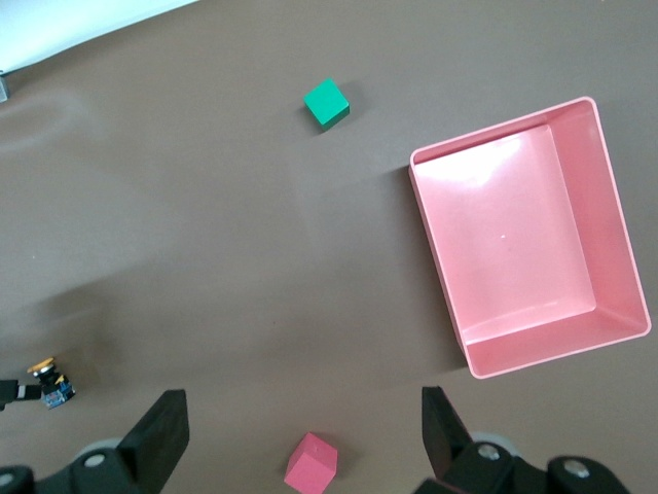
Does the width of the green cube seen at (325, 102) exceed 0.1 m? (yes/no)

No

What's the range from the camera to the pink plastic bin seen at (517, 196), in m?

0.604 m

The green cube seen at (325, 102) is how far from the camera, in m?

0.570 m

Now find how far the green cube seen at (325, 102) is from the pink plastic bin seen at (517, 196). Report lengths in m.

0.322 m

